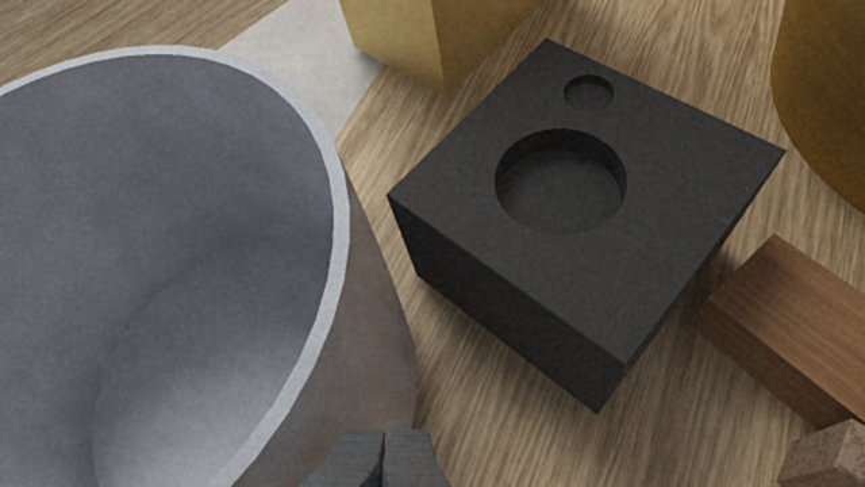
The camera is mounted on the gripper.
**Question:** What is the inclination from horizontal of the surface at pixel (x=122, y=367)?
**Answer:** approximately 0 deg

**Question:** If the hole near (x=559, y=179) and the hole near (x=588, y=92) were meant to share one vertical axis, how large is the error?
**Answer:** approximately 4.3 centimeters

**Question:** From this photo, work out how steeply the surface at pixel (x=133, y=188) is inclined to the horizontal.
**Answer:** approximately 88 deg

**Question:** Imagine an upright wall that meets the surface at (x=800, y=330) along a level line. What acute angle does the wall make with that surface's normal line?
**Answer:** approximately 0 deg

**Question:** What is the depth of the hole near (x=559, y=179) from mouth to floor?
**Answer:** approximately 1.3 centimeters

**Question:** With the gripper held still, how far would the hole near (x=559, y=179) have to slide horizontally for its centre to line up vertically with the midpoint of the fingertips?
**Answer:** approximately 11.3 centimeters

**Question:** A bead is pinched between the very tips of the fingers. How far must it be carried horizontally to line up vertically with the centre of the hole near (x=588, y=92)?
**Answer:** approximately 15.6 centimeters

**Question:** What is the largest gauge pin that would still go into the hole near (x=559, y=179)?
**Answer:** approximately 4.7 centimeters

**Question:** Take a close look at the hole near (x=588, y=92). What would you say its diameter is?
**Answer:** approximately 1.9 centimeters

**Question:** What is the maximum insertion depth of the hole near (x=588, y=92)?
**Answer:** approximately 0.5 centimeters

